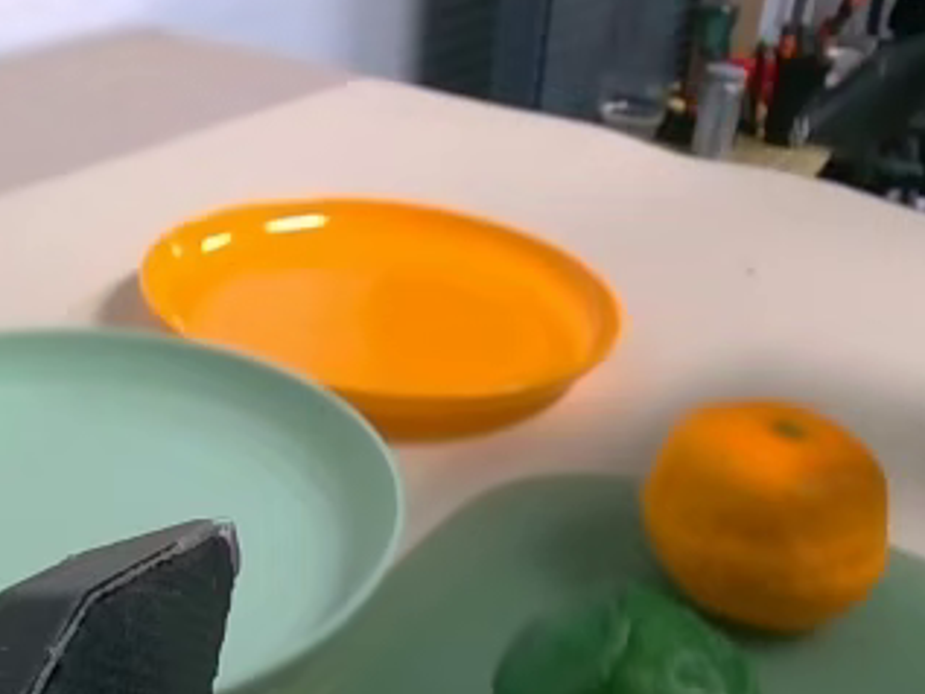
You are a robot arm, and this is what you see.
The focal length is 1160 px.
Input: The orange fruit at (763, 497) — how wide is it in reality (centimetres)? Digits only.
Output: 7
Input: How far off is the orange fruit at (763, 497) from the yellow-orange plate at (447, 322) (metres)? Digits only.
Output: 0.22
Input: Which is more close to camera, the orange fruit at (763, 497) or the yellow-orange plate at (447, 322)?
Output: orange fruit
